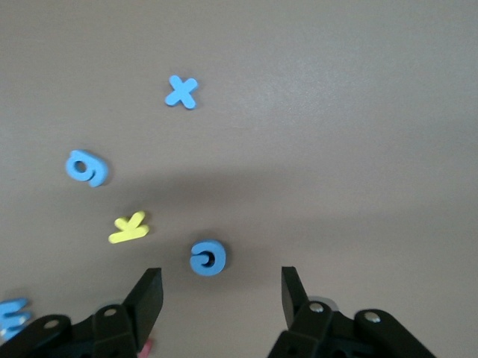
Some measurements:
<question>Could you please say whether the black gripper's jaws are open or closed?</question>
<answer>They are open.</answer>
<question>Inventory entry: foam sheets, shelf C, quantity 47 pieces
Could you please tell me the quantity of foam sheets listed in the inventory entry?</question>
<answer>47 pieces</answer>
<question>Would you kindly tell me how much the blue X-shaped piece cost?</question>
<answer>I'm sorry, but I can't tell its price from the photo.</answer>
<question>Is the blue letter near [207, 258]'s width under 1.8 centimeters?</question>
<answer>No.</answer>
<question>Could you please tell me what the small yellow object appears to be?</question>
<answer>It appears to be a toy letter Y.</answer>
